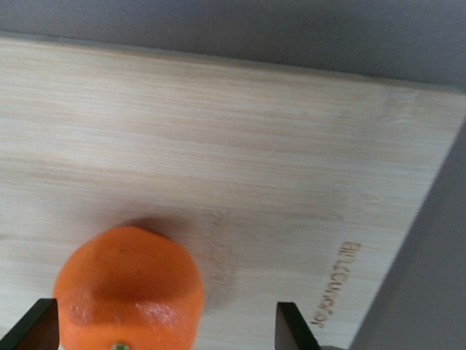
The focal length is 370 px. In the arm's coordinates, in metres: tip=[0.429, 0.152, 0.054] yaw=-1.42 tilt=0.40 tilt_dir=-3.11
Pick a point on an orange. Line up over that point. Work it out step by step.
Orange: at (129, 293)
Going straight down, the gripper lands at: (167, 322)
Gap right in the image ≈ -0.016 m
Gap up in the image ≈ 0.017 m
Image right, in the arm's axes = (cos(yaw), sin(yaw)) = (cos(-1.42), sin(-1.42)) = (0.150, -0.989)
Image up, in the arm's axes = (-sin(yaw), cos(yaw)) = (0.989, 0.150)
Move = gap right × image right + gap up × image up = -0.016 × (0.150, -0.989) + 0.017 × (0.989, 0.150) = (0.014, 0.018) m
Target = tip + move = (0.429, 0.152) + (0.014, 0.018) = (0.443, 0.170) m
Distance to move = √(0.014² + 0.018²) = 0.023 m
Lined up before moving (within 0.02 m)? 0.023 ≥ 0.02, so no
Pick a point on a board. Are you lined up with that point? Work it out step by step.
Board: at (290, 175)
Going straight down, the gripper lands at: (167, 322)
Gap right in the image ≈ 0.058 m
Gap up in the image ≈ 0.049 m
Image right, in the arm's axes = (cos(yaw), sin(yaw)) = (cos(-1.42), sin(-1.42)) = (0.150, -0.989)
Image up, in the arm's axes = (-sin(yaw), cos(yaw)) = (0.989, 0.150)
Move = gap right × image right + gap up × image up = 0.058 × (0.150, -0.989) + 0.049 × (0.989, 0.150) = (0.057, -0.050) m
Target = tip + move = (0.429, 0.152) + (0.057, -0.050) = (0.486, 0.102) m
Distance to move = √(0.057² + (-0.050)²) = 0.076 m
Lined up (within 0.02 m)? 0.076 ≥ 0.02, so no
